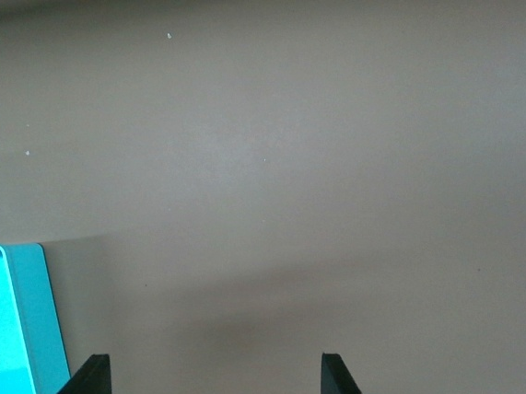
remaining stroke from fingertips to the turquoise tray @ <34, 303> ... 34 centimetres.
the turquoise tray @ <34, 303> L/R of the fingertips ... Left.
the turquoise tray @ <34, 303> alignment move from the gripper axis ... Left: 28 centimetres; down: 8 centimetres.
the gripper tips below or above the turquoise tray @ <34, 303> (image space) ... Below.
